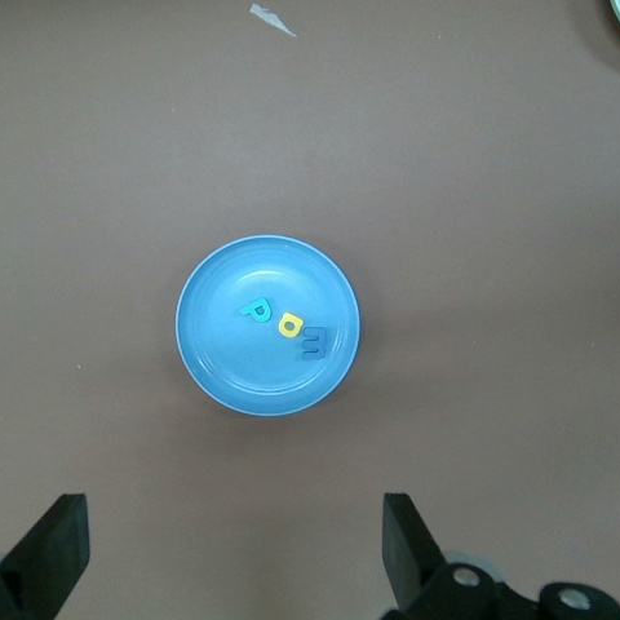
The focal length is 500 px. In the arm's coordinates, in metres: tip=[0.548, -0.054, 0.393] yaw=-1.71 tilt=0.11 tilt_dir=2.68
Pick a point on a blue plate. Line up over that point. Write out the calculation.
Blue plate: pixel (269, 313)
Going straight down, the gripper lands at: (271, 304)
Error right in the image ≈ -0.003 m
Error up in the image ≈ -0.008 m
Image right, in the arm's axes = (cos(yaw), sin(yaw)) = (cos(-1.71), sin(-1.71)) = (-0.139, -0.990)
Image up, in the arm's axes = (-sin(yaw), cos(yaw)) = (0.990, -0.139)
Move = error right * image right + error up * image up = -0.003 * (-0.139, -0.990) + (-0.008) * (0.990, -0.139) = (-0.008, 0.004) m
Goal = tip + move = (0.548, -0.054) + (-0.008, 0.004) = (0.540, -0.050) m
Length of the move = sqrt((-0.008)^2 + 0.004^2) = 0.009 m
Lined up already (within 0.02 m)? 0.009 < 0.02, so yes
